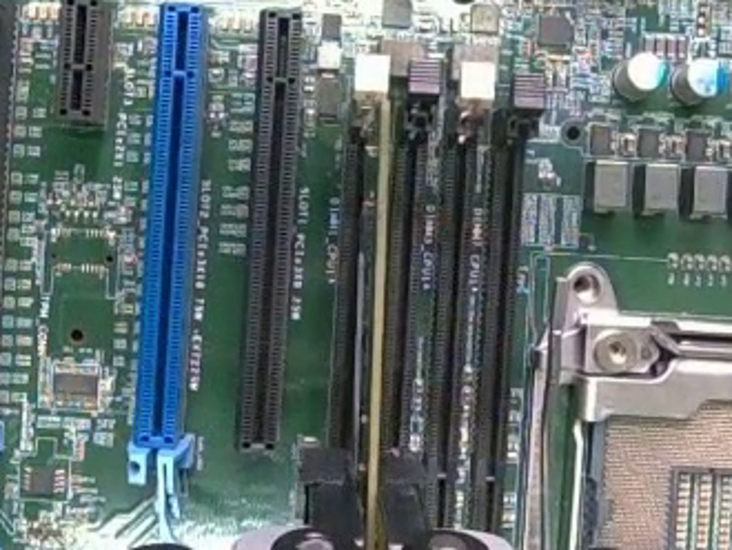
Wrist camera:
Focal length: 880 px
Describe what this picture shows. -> A gripper with black fingertips holds a thin upright board at a row of memory slots on a green circuit board, with a blue and two black expansion slots to the left and a metal-framed processor socket to the right.
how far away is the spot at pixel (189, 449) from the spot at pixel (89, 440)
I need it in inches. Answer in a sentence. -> It comes to 0.9 in.
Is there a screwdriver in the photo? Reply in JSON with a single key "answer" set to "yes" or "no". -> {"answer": "no"}
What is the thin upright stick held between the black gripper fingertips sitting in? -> one of the memory slots
